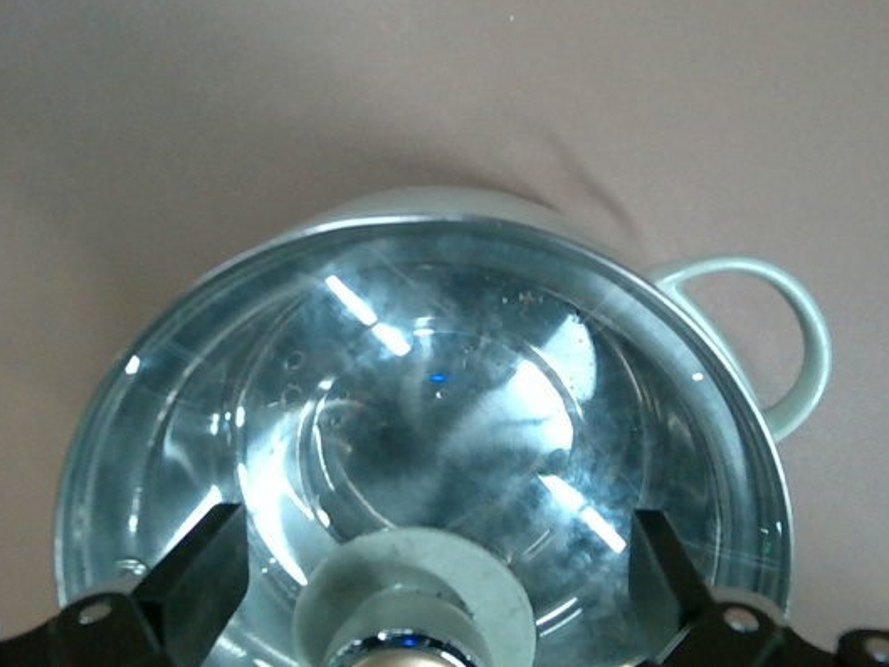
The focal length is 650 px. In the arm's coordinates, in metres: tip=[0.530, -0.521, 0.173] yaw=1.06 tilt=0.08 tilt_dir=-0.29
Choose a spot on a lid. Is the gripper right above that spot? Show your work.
Lid: at (473, 378)
Going straight down, the gripper lands at: (449, 430)
Offset right in the picture: about 0.009 m
Offset up in the picture: about 0.020 m
Picture right, in the arm's axes = (cos(yaw), sin(yaw)) = (cos(1.06), sin(1.06)) = (0.489, 0.872)
Picture up, in the arm's axes = (-sin(yaw), cos(yaw)) = (-0.872, 0.489)
Move = offset right * picture right + offset up * picture up = 0.009 * (0.489, 0.872) + 0.020 * (-0.872, 0.489) = (-0.013, 0.018) m
Target = tip + move = (0.530, -0.521) + (-0.013, 0.018) = (0.517, -0.503) m
Distance to move = sqrt((-0.013)^2 + 0.018^2) = 0.022 m
Lined up (within 0.02 m)? 0.022 >= 0.02, so no
